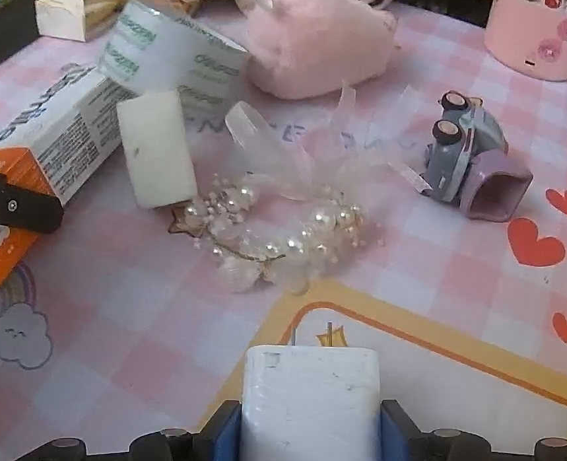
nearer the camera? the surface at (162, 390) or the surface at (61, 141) The nearer one is the surface at (162, 390).
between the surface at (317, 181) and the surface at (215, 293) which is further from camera That's the surface at (317, 181).
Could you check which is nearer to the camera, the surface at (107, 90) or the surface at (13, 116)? Pretty sure it's the surface at (107, 90).
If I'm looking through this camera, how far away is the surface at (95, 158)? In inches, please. The depth is 10.1 inches.
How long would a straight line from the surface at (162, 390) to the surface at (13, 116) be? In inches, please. I get 10.3 inches.
